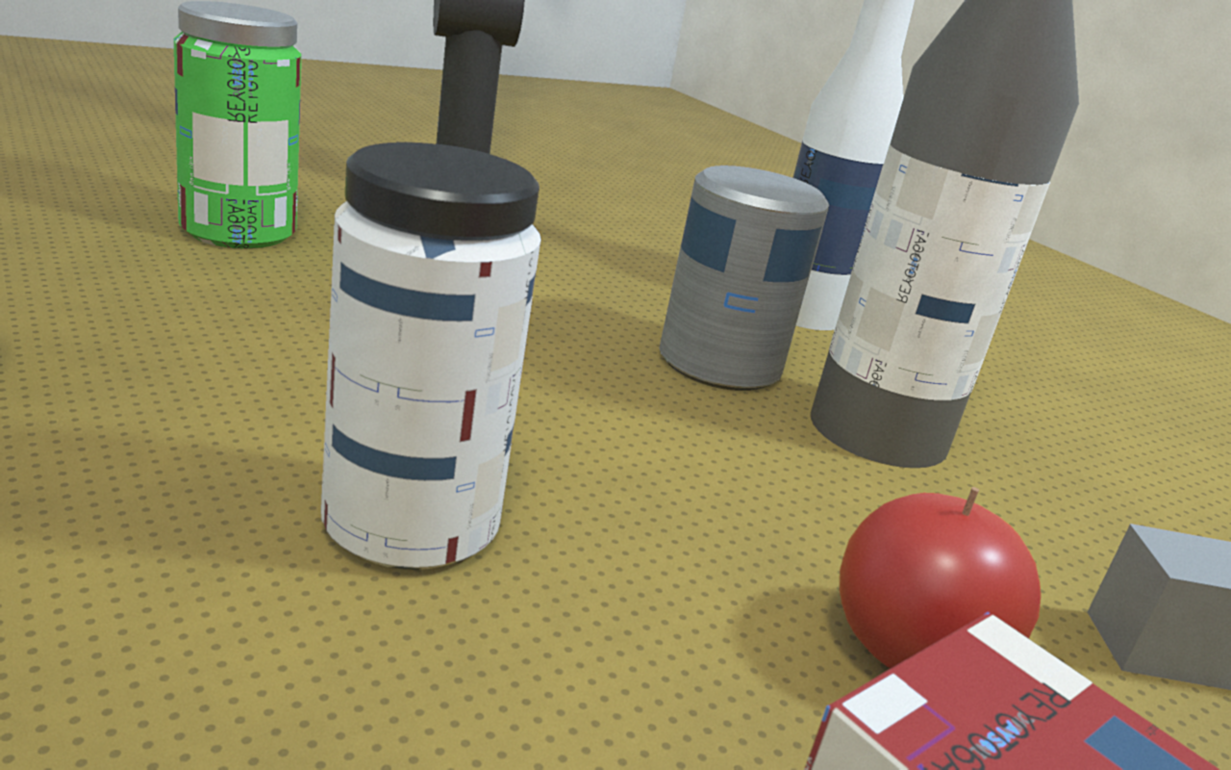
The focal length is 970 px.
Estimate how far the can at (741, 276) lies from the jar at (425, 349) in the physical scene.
around 241 mm
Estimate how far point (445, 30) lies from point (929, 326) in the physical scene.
around 413 mm
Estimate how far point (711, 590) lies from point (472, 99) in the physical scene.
around 460 mm
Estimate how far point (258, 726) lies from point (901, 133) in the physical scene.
around 365 mm
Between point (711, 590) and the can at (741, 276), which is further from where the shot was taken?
the can at (741, 276)
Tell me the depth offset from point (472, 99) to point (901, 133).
around -253 mm
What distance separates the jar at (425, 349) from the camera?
around 311 mm
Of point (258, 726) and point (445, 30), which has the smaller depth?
point (258, 726)
